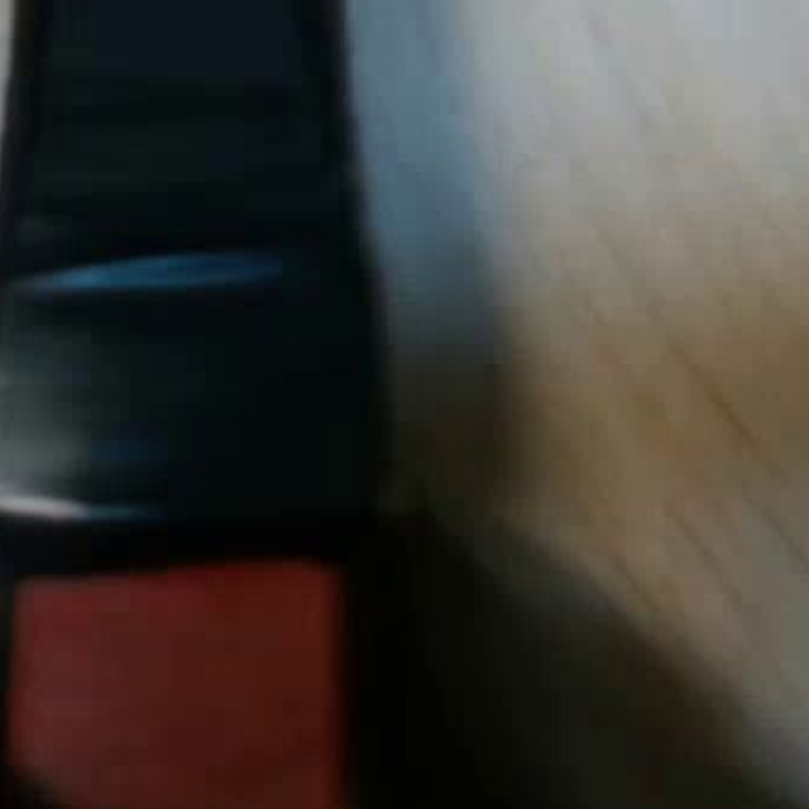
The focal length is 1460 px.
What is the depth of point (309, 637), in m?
0.085
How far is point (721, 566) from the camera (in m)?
0.127
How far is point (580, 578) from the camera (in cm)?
12.7
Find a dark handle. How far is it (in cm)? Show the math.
Pixel: (175, 369)
Endpoints: (5, 125), (343, 125)
Size in pixels = 343 - 5 = 338 px
Real size: about 2.2 cm
Distance from the camera = focal length * real size / size in pixels = 1460 * 2.2 / 338 = 9.5 cm
